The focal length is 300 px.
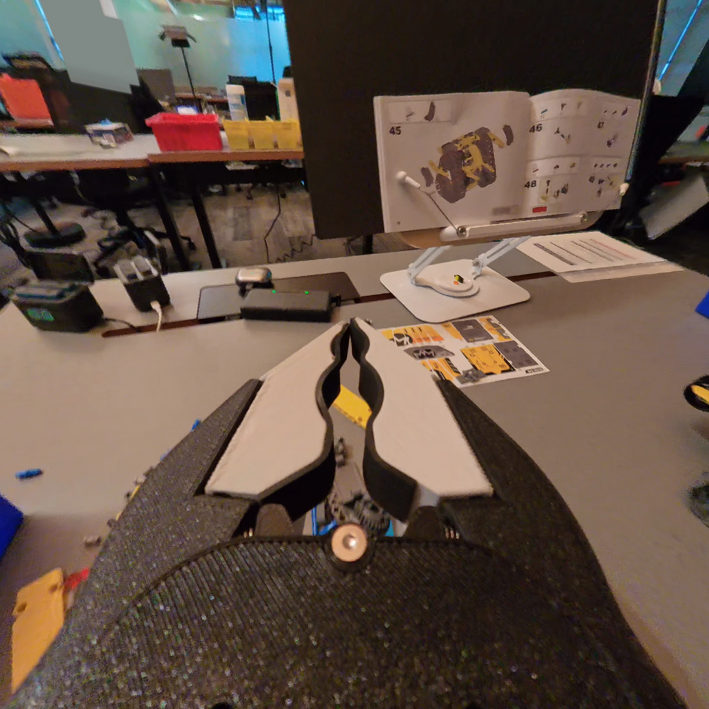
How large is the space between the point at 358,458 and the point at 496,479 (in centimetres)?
22.8

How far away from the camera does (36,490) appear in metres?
0.25

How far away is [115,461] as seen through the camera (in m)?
0.27

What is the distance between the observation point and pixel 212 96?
3.60 m

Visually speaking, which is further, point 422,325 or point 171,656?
point 422,325

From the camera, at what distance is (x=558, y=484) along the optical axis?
269 millimetres

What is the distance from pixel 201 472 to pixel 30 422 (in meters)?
0.37

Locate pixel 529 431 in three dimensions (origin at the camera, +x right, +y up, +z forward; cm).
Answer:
(18.2, -8.0, 31.0)

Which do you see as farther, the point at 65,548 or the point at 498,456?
the point at 65,548

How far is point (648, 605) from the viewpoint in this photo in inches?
8.10

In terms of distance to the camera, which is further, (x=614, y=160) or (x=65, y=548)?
(x=614, y=160)

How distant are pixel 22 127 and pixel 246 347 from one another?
13.201 ft

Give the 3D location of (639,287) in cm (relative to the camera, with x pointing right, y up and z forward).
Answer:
(52.4, 12.3, 54.8)

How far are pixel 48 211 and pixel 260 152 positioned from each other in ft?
9.60

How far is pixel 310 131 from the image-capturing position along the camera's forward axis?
28.3cm

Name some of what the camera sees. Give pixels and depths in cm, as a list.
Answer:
- stiff yellow beam (351,404): 31.9 cm
- grey bench (115,383): 34.0 cm

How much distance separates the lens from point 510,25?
30.2 cm

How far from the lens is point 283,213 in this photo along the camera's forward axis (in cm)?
304.9
